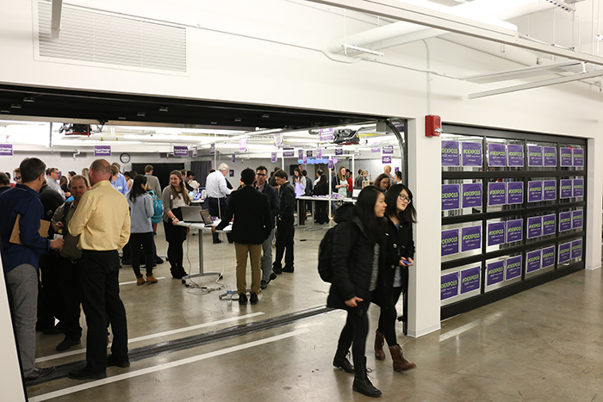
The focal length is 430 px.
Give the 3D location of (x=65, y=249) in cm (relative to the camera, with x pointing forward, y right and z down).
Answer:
(373, -203, 42)

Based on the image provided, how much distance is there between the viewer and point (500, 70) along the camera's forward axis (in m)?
5.67

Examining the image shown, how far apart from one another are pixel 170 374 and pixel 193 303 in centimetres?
197

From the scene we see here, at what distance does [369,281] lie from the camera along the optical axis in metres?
3.10

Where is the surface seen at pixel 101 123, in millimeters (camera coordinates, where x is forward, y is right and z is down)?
(4184, -1934, -749)

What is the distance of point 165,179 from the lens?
19.2 m

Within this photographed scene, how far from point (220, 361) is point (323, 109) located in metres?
2.36

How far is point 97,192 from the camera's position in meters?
3.42

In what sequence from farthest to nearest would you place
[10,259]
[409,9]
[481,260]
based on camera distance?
[481,260], [10,259], [409,9]

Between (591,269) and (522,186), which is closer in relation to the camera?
(522,186)

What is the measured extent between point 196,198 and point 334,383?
32.2 feet

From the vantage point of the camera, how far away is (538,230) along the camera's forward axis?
632cm

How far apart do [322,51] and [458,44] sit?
2148 mm

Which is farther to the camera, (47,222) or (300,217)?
(300,217)

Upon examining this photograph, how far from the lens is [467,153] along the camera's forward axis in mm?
5098

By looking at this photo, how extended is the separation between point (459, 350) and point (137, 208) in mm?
4381

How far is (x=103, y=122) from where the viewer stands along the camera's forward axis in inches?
163

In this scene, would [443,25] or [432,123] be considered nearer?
[443,25]

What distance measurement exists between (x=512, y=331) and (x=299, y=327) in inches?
86.6

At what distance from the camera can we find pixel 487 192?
537 centimetres

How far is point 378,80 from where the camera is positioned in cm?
412

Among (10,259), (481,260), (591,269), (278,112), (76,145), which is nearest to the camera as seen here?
(10,259)

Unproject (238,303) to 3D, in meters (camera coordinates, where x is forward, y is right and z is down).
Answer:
(5.46, -0.80, 1.29)
